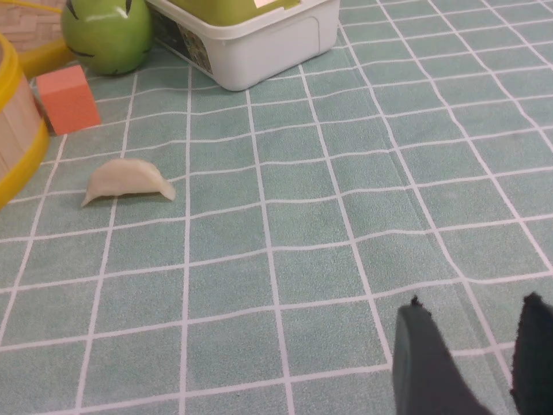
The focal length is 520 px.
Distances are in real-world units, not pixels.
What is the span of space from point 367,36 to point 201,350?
0.343m

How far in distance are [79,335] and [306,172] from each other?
17.1cm

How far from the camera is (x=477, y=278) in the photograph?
0.272 metres

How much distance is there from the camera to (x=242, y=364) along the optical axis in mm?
247

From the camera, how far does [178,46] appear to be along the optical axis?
0.465 m

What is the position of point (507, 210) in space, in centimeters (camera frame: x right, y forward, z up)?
(13.3, 30.5, -0.2)

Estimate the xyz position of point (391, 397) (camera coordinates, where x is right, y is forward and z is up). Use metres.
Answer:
(0.050, 0.228, -0.083)

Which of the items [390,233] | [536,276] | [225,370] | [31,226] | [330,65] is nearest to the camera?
[225,370]

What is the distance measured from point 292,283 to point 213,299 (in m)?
0.043

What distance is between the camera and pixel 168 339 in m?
0.261

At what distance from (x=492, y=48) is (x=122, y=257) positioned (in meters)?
0.347

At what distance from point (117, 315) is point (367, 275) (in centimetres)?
13.5

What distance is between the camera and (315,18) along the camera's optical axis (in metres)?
0.429

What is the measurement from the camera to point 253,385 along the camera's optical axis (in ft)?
0.781

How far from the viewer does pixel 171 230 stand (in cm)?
31.9

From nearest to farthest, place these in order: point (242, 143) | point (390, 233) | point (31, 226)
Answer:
point (390, 233)
point (31, 226)
point (242, 143)

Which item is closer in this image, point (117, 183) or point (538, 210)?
point (538, 210)

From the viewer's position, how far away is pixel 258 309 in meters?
0.269

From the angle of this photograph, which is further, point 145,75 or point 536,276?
point 145,75

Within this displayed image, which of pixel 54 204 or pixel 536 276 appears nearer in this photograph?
pixel 536 276

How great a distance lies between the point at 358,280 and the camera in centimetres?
27.8

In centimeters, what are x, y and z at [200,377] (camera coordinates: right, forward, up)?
(-3.6, 24.3, -8.0)

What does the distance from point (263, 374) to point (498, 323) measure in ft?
0.375
